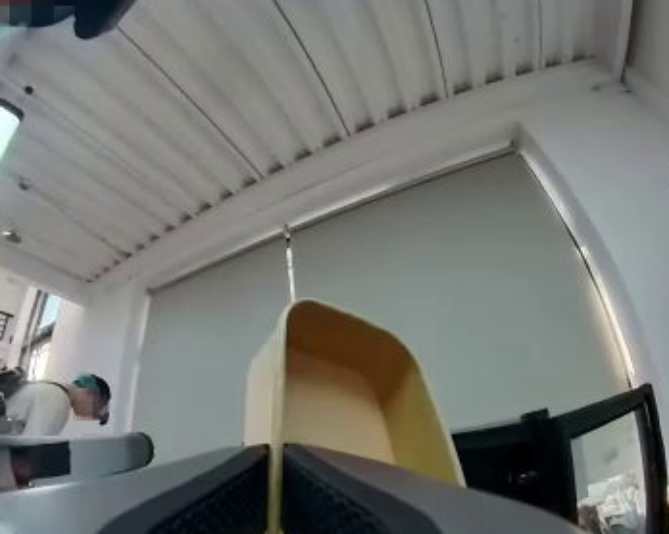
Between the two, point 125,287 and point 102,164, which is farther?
point 125,287

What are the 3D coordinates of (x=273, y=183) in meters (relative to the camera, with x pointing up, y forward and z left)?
(0.658, 2.213, 0.455)

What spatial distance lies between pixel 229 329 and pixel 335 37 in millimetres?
2073

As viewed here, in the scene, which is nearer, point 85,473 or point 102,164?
point 85,473

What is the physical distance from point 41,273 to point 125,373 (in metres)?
1.715

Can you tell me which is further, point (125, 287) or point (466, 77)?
point (125, 287)

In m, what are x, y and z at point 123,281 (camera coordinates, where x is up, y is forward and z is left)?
(-0.108, 2.705, 2.318)

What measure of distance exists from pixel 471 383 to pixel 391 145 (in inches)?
60.87

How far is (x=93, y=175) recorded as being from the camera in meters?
1.800

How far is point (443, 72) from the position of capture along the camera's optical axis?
173.5cm

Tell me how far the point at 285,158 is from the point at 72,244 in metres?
2.402

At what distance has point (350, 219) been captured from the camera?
7.041ft

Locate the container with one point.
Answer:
(343, 398)

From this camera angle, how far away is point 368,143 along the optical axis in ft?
6.618

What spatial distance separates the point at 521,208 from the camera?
67.05 inches

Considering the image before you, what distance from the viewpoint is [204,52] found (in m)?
1.390

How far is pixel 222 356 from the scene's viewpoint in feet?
6.554

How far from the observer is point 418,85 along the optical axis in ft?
5.994
